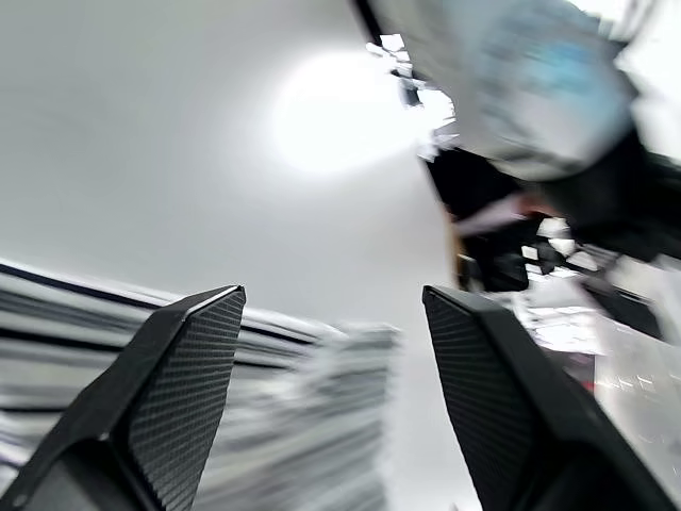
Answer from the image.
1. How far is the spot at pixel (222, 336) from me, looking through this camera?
88 mm.
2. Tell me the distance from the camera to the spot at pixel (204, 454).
78 mm.
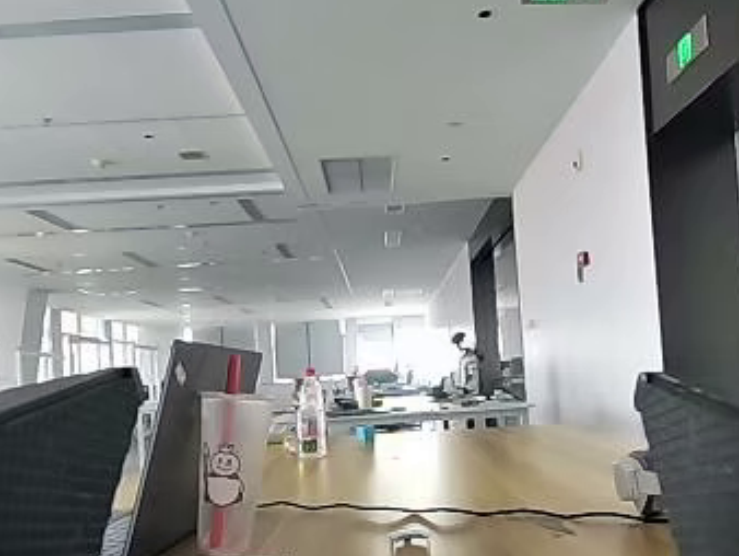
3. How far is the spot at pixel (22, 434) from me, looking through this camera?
70 mm.
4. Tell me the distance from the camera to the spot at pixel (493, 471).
1088 mm.
